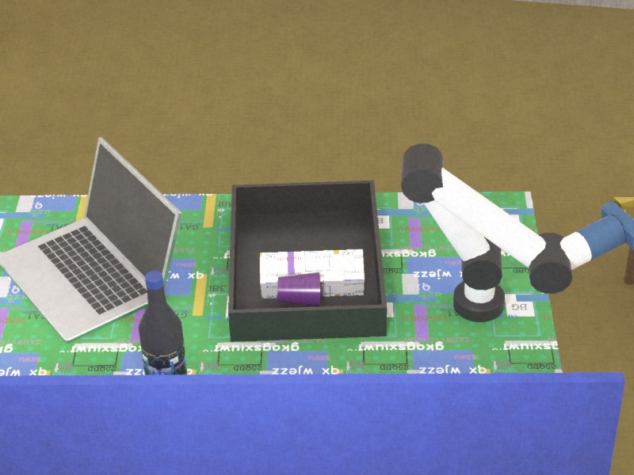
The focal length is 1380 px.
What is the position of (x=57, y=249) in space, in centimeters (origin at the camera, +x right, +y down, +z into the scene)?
(-53.7, 2.5, 285.5)

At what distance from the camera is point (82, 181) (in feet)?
13.64

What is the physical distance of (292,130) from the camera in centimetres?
434.4

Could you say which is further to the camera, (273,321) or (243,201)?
(243,201)

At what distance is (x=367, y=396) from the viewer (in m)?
2.06

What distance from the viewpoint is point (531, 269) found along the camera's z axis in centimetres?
245.1

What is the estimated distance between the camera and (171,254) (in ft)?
8.84

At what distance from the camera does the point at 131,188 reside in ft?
9.09

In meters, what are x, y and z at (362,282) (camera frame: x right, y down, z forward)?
(0.089, 0.087, 2.692)

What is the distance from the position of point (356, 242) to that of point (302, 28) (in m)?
2.09

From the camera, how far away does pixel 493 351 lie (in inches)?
102.94

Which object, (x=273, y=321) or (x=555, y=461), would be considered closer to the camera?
(x=555, y=461)

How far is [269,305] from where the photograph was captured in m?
2.72

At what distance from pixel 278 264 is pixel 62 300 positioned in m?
0.44

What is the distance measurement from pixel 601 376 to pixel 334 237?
3.097 ft

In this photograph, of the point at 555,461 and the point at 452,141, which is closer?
the point at 555,461

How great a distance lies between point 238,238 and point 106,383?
0.87 m

